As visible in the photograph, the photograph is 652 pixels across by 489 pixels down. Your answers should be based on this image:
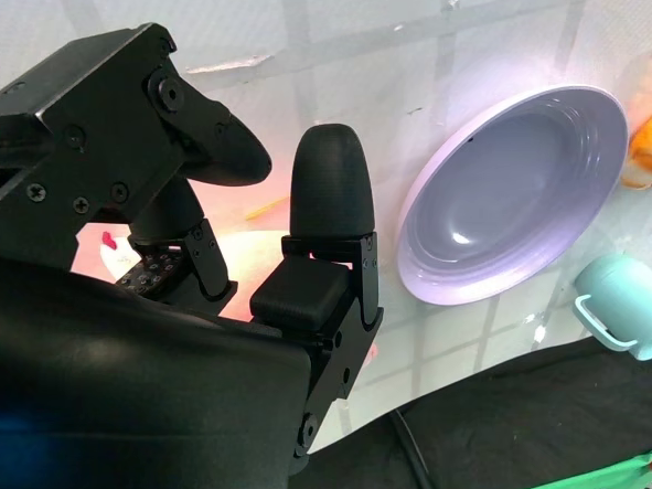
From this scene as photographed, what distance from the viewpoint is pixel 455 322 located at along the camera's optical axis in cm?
46.7

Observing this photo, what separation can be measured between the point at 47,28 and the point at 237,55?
0.080 meters

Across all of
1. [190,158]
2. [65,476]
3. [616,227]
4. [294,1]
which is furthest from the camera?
[616,227]

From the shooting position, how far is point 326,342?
0.369ft

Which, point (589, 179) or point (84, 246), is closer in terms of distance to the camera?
point (84, 246)

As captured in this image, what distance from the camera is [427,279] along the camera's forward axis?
0.370m

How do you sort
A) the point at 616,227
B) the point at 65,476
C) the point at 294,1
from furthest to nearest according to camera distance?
the point at 616,227, the point at 294,1, the point at 65,476

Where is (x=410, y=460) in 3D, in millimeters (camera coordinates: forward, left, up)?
(720, -142, -363)

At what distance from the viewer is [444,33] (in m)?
0.249

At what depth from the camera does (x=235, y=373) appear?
0.246 feet

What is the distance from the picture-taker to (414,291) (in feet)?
1.179

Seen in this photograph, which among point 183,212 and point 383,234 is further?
point 383,234

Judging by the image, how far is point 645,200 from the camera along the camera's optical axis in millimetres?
442

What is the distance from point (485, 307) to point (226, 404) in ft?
1.442

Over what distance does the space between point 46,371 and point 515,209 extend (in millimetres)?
373

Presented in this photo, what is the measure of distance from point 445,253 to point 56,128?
0.335 meters

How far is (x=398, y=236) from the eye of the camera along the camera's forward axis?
0.327m

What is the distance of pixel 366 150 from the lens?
0.281 metres

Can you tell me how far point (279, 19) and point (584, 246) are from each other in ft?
1.298

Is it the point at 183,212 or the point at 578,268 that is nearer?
the point at 183,212

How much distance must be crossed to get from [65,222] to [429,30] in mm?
233

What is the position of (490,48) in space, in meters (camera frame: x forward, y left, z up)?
(0.267, -0.100, 0.120)

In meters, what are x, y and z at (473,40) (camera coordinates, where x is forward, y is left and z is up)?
(0.259, -0.088, 0.121)
